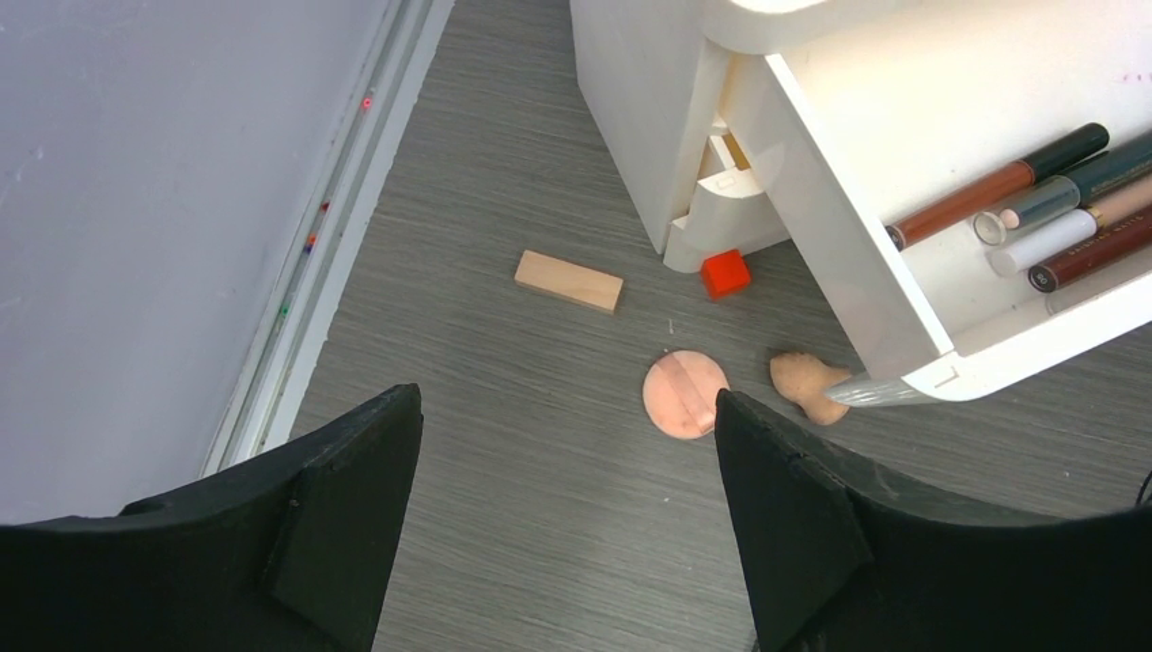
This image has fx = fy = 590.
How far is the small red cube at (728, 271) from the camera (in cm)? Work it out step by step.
True size ≈ 3.1 cm
Opposite edges: (703, 282), (746, 265)
Apparent size = √((746 - 703)² + (282 - 265)²) = 46 px
Distance from the camera = focal length · true size / apparent size = 590 · 3.1 / 46 = 39.8 cm
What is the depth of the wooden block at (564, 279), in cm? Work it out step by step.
True size ≈ 7.3 cm
Opposite edges: (519, 266), (617, 296)
Apparent size = √((617 - 519)² + (296 - 266)²) = 102 px
Distance from the camera = focal length · true size / apparent size = 590 · 7.3 / 102 = 42.2 cm
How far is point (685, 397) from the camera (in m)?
0.397
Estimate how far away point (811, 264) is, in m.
0.261
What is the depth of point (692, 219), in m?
0.325
